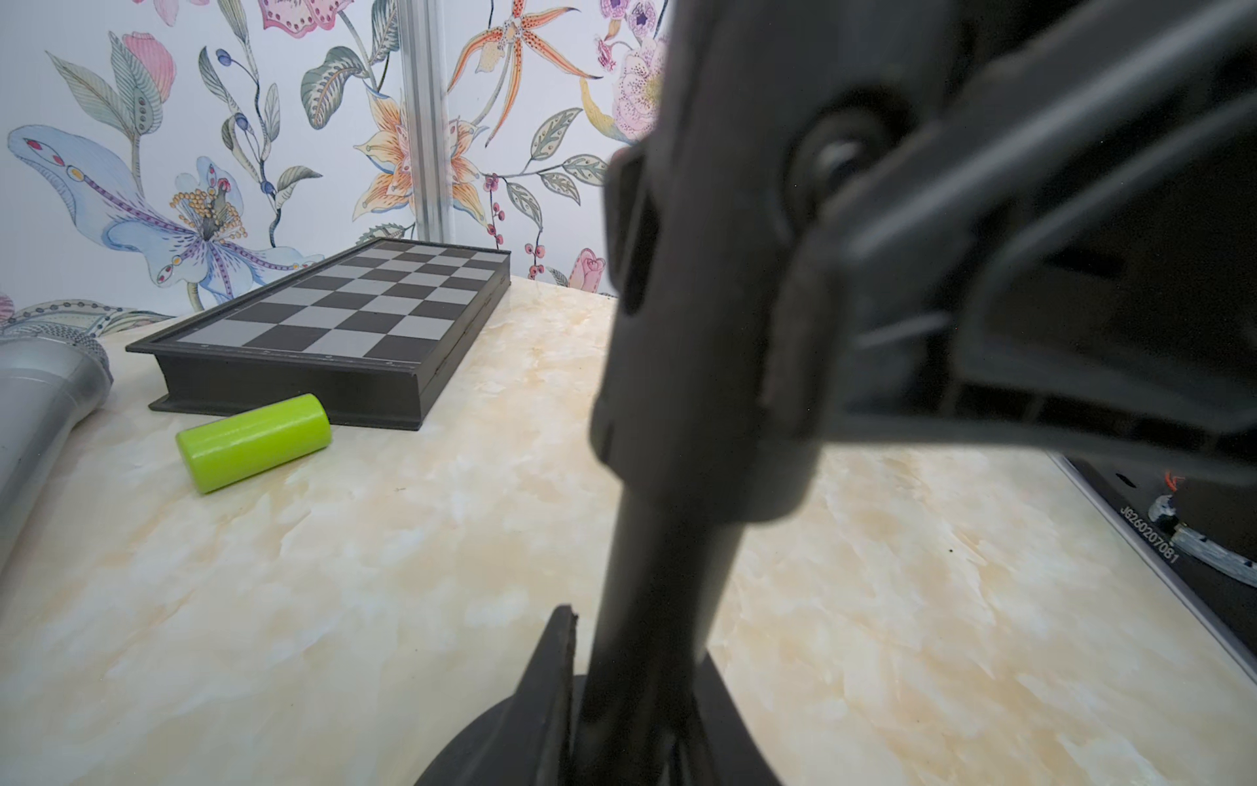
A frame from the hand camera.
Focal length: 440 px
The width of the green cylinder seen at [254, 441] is 1.2 inches.
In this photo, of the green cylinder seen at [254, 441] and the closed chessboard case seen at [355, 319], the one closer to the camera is the green cylinder.
